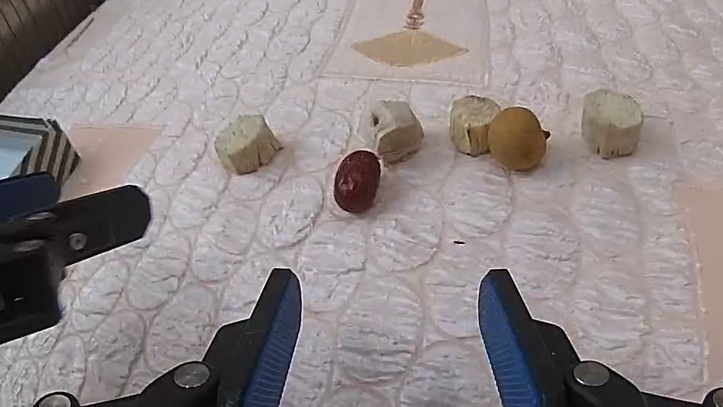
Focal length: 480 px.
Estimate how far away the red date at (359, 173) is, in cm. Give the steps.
Real size ~ 2.8 cm
Edges: (346, 212), (367, 150)
Size in the image = sqrt((367 - 346)**2 + (212 - 150)**2) = 65 px
Depth = focal length * real size / size in the image = 480 * 2.8 / 65 = 20.7 cm
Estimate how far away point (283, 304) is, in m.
0.108
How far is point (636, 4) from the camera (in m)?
0.298
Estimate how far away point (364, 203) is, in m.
0.205
